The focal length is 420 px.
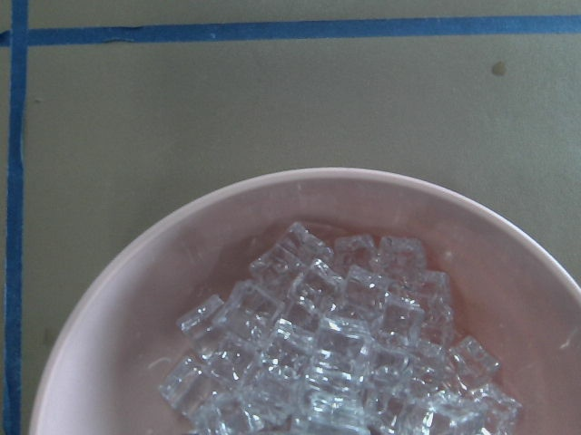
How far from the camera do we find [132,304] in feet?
0.547

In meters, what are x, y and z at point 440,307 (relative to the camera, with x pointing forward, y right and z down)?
(0.195, 0.069, 0.043)

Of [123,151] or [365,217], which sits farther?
[123,151]

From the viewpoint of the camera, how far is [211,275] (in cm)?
19.9

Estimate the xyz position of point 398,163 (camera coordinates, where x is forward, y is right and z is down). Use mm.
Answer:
(238, 60, -30)

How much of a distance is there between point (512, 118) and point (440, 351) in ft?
0.453

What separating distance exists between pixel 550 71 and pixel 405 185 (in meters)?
0.163

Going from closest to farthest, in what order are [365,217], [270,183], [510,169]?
[270,183] → [365,217] → [510,169]

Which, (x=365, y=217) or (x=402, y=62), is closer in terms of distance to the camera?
(x=365, y=217)

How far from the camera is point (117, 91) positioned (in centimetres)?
24.2

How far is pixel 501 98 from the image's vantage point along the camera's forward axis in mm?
238

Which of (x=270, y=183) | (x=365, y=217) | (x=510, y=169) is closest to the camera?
(x=270, y=183)

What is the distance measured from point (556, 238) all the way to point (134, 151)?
0.244 m

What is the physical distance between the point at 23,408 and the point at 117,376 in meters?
0.104

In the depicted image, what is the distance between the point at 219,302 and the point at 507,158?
177 mm

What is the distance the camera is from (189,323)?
20.2 cm

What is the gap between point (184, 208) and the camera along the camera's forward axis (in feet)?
0.461

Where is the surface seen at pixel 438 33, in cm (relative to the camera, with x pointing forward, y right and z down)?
(23.9, 8.4, -10.5)

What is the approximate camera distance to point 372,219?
17.9cm

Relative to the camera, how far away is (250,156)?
9.43 inches

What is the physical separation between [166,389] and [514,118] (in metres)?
0.235

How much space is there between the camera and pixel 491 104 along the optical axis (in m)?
0.238

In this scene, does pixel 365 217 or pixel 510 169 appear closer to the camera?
pixel 365 217
